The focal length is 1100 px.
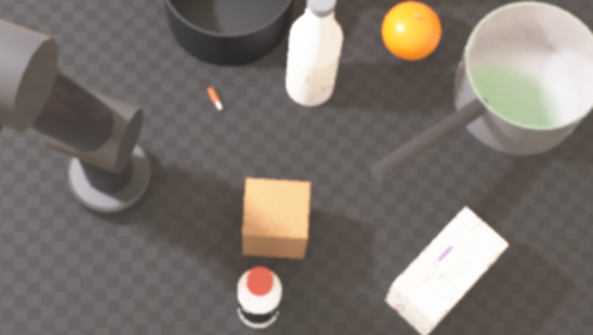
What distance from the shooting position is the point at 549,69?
4.689 feet

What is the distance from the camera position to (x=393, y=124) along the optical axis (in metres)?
1.40

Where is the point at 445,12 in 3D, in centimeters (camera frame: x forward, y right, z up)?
(145.5, 19.8, 20.7)

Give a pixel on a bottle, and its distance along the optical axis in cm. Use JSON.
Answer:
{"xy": [314, 50], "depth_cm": 126.0}

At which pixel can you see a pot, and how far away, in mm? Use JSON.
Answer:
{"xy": [520, 83], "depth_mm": 1421}

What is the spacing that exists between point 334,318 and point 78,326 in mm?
303

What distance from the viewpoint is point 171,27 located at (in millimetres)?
1403

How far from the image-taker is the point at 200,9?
1.44m

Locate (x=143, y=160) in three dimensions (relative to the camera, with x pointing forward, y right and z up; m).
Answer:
(1.329, -0.186, 0.008)

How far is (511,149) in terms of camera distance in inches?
54.16

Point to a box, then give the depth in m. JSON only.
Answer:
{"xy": [445, 271], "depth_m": 1.253}

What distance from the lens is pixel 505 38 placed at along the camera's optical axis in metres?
1.44

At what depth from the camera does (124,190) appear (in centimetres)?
131.6

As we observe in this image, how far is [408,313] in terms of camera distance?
1.29 m
